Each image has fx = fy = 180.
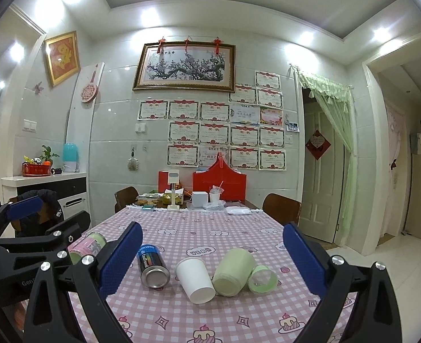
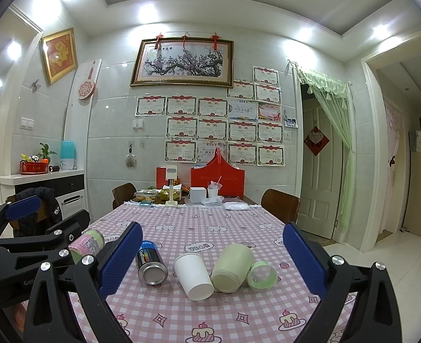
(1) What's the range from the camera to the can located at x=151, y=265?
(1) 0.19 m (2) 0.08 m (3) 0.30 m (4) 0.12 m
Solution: (3)
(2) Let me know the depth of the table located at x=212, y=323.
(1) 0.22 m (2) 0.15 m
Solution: (1)
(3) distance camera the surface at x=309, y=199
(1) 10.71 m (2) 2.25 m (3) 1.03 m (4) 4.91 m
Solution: (2)
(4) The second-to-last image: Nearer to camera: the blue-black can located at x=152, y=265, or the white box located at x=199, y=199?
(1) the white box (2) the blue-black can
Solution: (2)
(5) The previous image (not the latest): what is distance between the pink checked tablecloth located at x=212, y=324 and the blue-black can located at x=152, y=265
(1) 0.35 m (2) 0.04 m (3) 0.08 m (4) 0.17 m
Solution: (4)
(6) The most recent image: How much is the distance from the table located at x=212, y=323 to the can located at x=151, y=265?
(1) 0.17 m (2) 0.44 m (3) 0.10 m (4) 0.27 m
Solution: (1)
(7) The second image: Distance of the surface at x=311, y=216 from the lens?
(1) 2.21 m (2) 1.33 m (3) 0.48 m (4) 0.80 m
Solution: (1)
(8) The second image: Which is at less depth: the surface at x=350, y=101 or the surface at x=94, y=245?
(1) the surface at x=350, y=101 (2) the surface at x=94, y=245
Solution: (2)
